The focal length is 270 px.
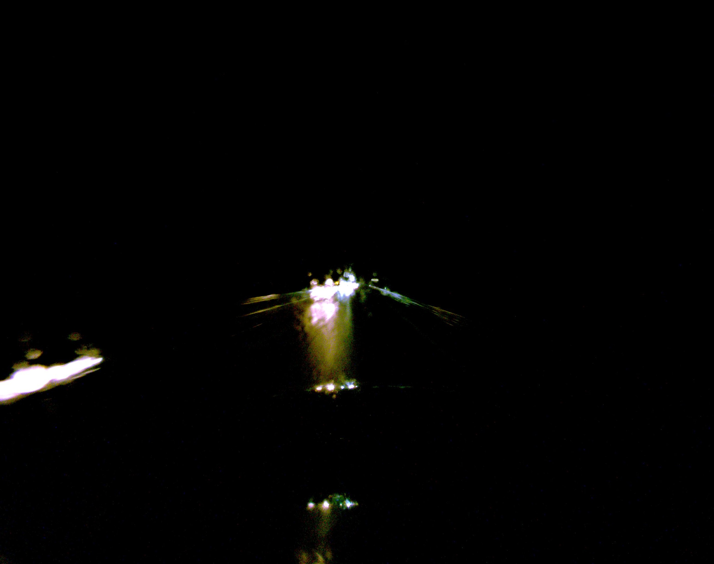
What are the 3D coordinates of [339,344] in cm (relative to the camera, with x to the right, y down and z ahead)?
(-56, 158, 670)

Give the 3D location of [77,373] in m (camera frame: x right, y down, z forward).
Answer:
(-2.84, 0.91, 2.66)

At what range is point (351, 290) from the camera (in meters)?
53.2

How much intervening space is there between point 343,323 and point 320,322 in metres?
0.92

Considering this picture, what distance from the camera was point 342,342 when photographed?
7034 millimetres

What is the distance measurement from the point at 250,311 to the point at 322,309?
60.4 ft

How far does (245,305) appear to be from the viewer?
19.3 ft

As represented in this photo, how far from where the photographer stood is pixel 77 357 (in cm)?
267

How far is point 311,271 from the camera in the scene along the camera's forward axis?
36.4 m

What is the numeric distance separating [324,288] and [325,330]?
15.9m

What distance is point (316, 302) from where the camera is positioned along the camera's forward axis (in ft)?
78.8

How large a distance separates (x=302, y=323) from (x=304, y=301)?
12930mm

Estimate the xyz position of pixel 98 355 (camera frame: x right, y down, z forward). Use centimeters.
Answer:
(-275, 77, 279)

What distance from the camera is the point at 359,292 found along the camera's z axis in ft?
259

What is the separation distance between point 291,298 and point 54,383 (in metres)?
22.2

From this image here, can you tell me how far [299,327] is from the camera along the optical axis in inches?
365

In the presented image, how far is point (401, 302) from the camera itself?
17.9 m
